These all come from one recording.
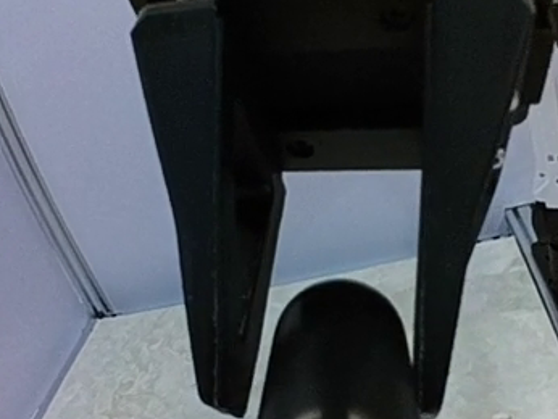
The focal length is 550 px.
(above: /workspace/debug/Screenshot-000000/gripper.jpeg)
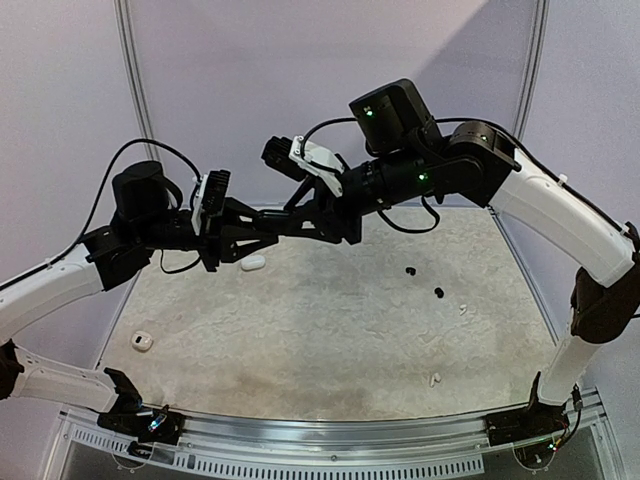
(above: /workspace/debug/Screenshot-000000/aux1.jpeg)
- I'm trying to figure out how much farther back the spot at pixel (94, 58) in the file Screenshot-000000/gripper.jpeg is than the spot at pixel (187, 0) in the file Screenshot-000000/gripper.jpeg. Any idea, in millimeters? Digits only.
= 675
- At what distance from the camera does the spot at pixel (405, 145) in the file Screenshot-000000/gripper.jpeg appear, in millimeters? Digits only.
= 140
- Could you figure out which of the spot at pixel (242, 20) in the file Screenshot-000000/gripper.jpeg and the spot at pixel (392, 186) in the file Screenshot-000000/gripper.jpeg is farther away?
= spot at pixel (392, 186) in the file Screenshot-000000/gripper.jpeg
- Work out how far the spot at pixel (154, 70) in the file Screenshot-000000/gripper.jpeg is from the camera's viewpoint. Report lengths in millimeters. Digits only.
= 102
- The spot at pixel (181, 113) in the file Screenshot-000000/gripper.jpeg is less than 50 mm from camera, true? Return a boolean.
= False
